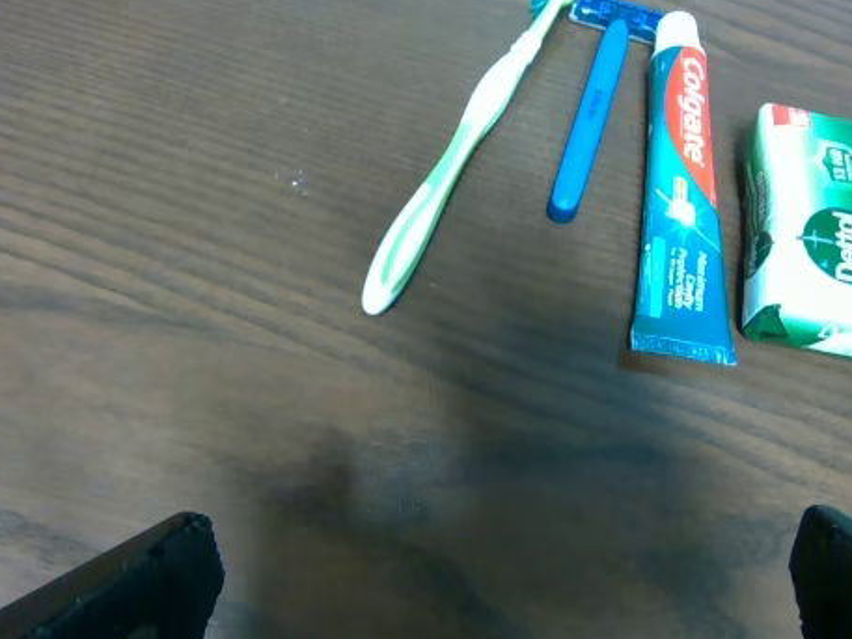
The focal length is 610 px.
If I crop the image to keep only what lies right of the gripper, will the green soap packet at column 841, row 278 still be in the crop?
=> Yes
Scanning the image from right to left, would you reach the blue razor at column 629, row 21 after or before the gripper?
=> Before
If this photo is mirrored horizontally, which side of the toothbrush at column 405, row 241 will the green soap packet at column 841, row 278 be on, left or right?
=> Left
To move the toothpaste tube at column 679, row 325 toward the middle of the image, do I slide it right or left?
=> Left
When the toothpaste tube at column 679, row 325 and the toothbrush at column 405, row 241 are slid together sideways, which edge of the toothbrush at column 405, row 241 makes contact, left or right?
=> Right
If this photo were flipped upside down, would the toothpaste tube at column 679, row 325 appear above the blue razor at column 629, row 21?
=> Yes
